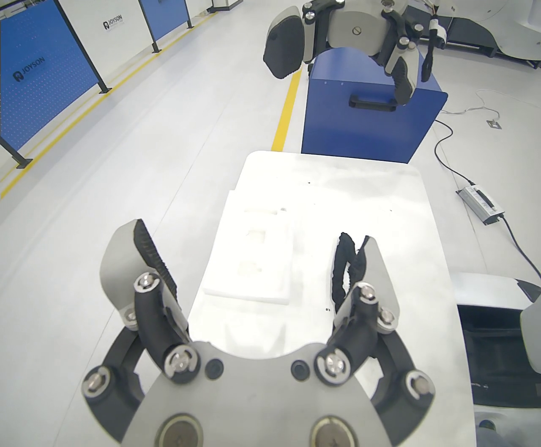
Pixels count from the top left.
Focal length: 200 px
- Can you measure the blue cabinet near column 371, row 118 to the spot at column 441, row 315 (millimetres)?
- ~596 millimetres
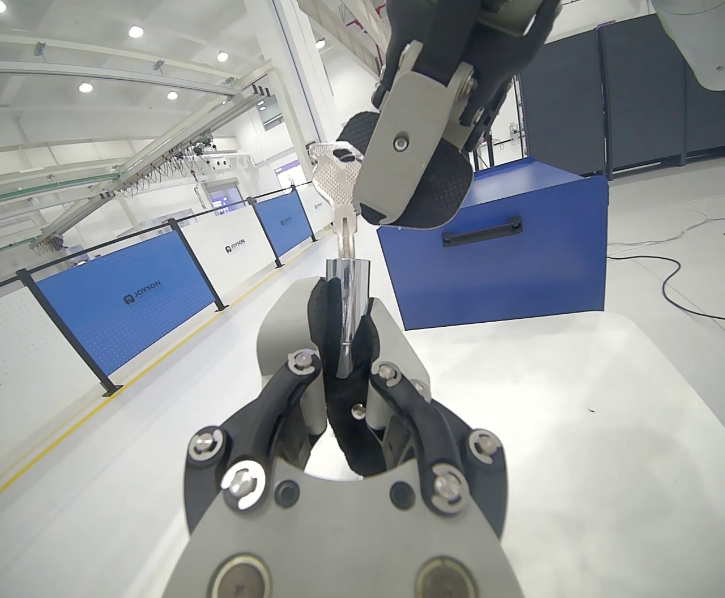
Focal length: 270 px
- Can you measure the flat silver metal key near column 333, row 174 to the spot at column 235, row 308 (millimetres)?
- ~3465 millimetres
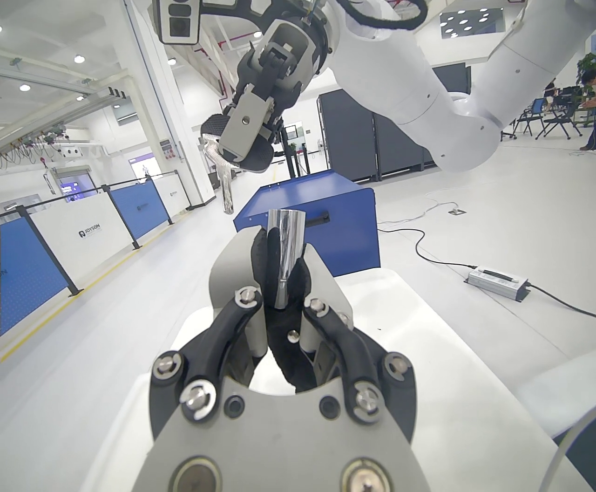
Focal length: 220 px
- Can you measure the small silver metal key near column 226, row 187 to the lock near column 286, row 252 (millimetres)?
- ~88 millimetres
